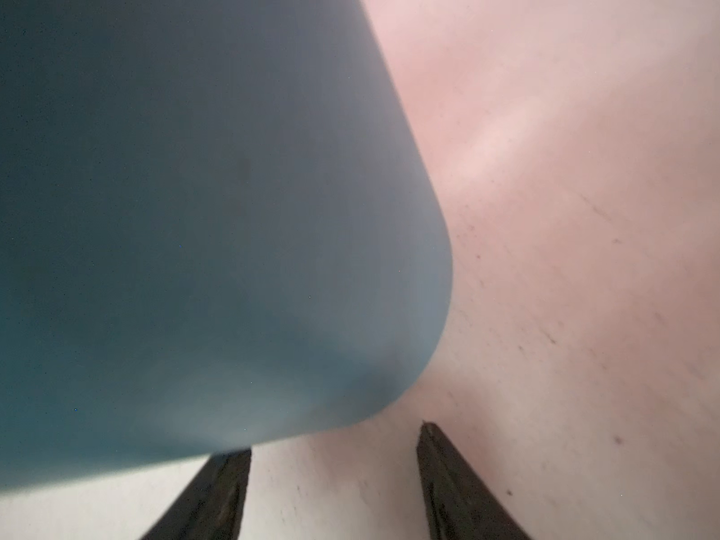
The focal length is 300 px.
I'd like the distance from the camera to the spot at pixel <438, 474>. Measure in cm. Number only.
8.5
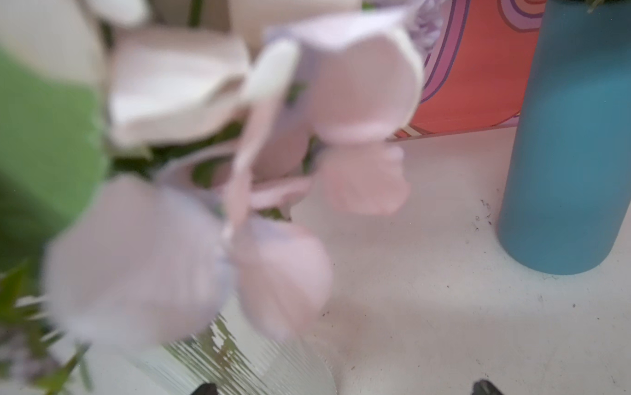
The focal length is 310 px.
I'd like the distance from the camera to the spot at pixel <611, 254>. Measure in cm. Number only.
26.8
